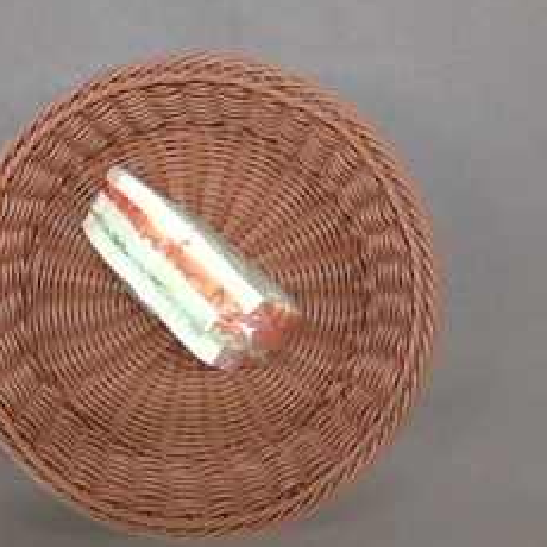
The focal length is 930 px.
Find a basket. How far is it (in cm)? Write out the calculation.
Position in the image: (162, 445)
Endpoints: (196, 55), (196, 536)
Span in pixels = 536 - 55 = 481 px
Physical span ≈ 28.9 cm
Depth = focal length × physical span / span in pixels = 930 × 28.9 / 481 = 55.9 cm
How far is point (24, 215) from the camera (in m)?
0.576
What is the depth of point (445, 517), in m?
0.622
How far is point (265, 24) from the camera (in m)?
0.588
